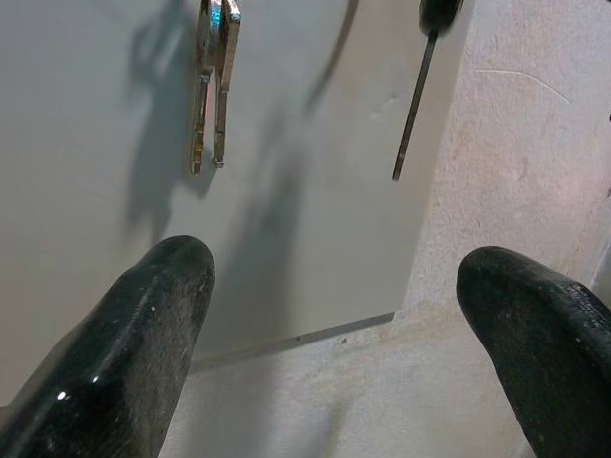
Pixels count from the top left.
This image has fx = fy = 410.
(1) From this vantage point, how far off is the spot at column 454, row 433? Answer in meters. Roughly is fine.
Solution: 0.33 m
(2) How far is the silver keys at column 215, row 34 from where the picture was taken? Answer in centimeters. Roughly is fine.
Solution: 11 cm
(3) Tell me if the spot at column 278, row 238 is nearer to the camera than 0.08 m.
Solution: no
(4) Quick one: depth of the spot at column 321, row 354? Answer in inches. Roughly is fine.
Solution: 9 in
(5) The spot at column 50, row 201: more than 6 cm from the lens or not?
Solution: yes
